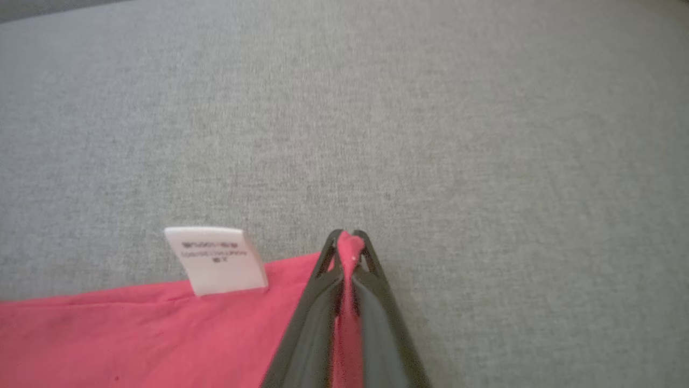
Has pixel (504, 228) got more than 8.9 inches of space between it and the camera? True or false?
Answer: false
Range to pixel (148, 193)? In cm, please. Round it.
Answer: roughly 13 centimeters
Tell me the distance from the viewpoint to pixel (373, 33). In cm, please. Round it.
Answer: roughly 18 centimeters
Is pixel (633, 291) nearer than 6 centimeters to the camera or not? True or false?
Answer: false
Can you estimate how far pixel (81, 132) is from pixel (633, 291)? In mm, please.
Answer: roughly 308 millimeters
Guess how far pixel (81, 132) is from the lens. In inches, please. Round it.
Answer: roughly 6 inches
